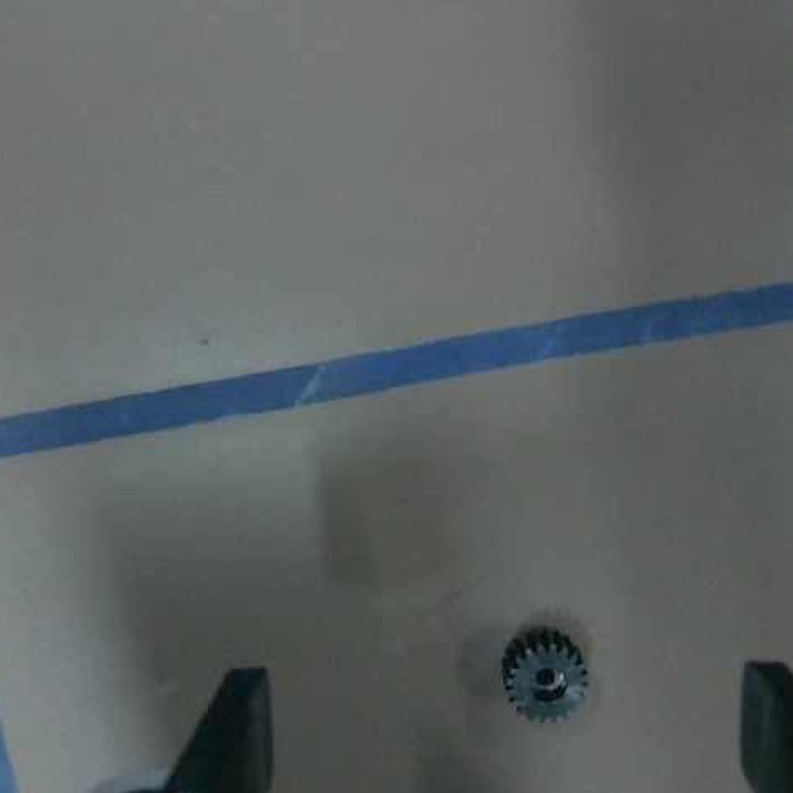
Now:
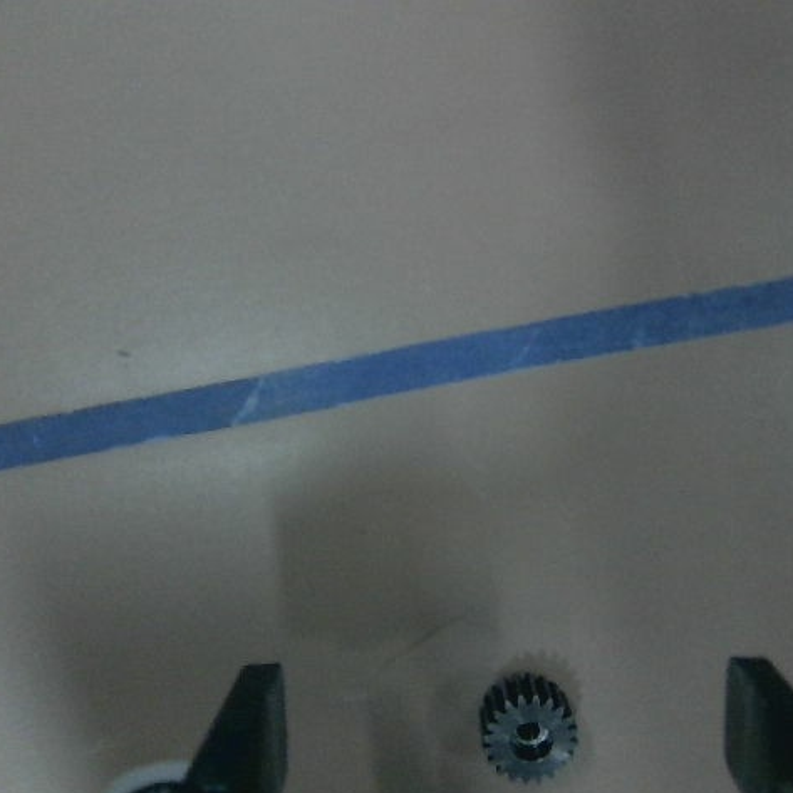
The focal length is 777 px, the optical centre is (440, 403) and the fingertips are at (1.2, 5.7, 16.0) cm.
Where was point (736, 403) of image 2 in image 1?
[731, 393]
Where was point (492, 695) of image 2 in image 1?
[514, 646]
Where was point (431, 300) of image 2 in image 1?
[470, 300]
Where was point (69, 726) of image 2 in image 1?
[140, 670]
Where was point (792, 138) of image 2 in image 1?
[780, 164]
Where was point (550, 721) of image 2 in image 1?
[565, 667]
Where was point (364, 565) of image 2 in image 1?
[404, 531]
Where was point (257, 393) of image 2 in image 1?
[318, 377]
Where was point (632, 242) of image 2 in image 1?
[643, 251]
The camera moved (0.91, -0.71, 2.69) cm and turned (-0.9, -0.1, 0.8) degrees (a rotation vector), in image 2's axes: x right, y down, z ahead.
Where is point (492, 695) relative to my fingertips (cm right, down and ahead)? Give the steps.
In image 1: (514, 646)
Lens distortion: small
With the camera's turn undone = (514, 646) rotated by (0.9, 0.1, -0.8) degrees = (518, 632)
Disparity in y = 632 - 695 = -63 px
Pixels from centre = 632 - 403 = 229 px
Depth = (focal length * move down - pixels from centre * move ahead) / disparity = (777 * (-0.71) - 229 * 2.69) / (-63) = (-551.67 - 616.01) / (-63) = -1167.68 / (-63) = 18.5 cm
Right of the camera = (x - centre x) * depth / focal length = (492 - 440) * 18.5 / 777 = 1.2 cm
Down from the camera = (y - centre y) * depth / focal length = (695 - 403) * 18.5 / 777 = 7.0 cm
Offset = (right, down, depth) - fingertips = (1.2, 7.0, 18.5) - (1.2, 5.7, 16.0) = (0.0, 1.3, 2.5) cm
Is that point where the fingertips would close? no
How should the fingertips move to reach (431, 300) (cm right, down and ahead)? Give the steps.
In image 1: (470, 300)
Lens distortion: small
With the camera's turn undone = (470, 300) rotated by (0.9, 0.1, -0.8) degrees = (470, 287)
Disparity in x = 470 - 431 = 39 px
Pixels from centre = 470 - 440 = 30 px
Depth = (focal length * move right - pixels from centre * move ahead) / disparity = (777 * 0.91 - 30 * 2.69) / 39 = (707.07 - 80.7) / 39 = 626.37 / 39 = 16.1 cm
Right of the camera = (x - centre x) * depth / focal length = (431 - 440) * 16.1 / 777 = -0.2 cm
Down from the camera = (y - centre y) * depth / focal length = (300 - 403) * 16.1 / 777 = -2.1 cm
Offset = (right, down, depth) - fingertips = (-0.2, -2.1, 16.1) - (1.2, 5.7, 16.0) = (-1.4, -7.8, 0.1) cm
Is that point where the fingertips would close? no
